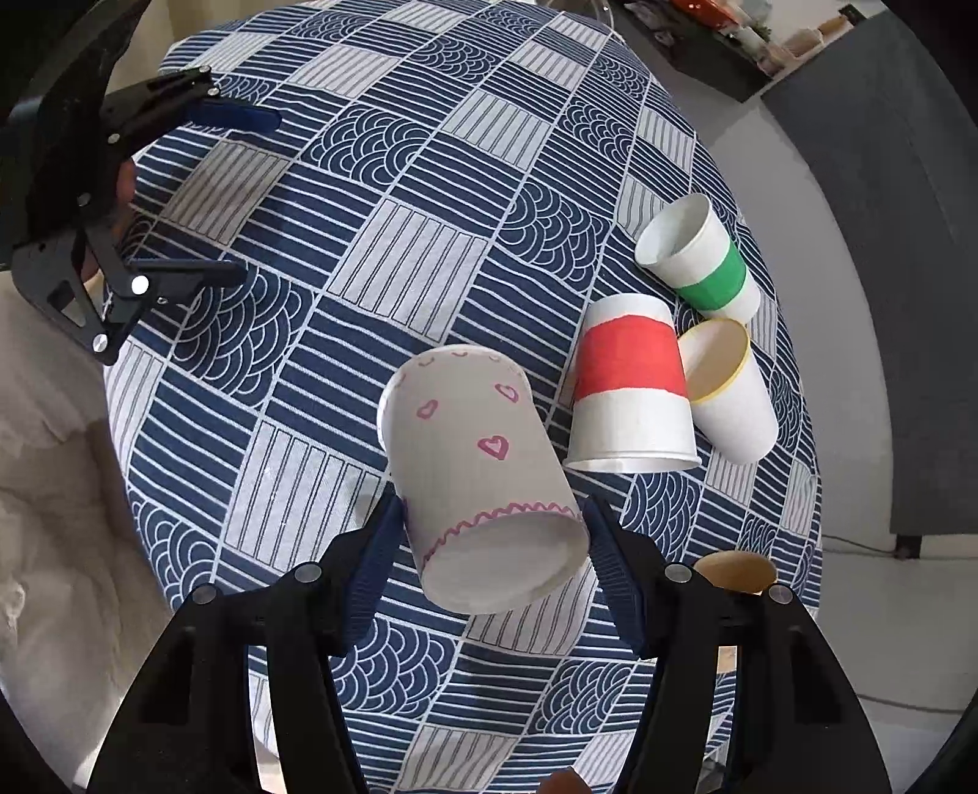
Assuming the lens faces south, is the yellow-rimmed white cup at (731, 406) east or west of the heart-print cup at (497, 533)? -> West
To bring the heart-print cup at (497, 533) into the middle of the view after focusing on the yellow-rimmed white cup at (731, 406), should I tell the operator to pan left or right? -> Left
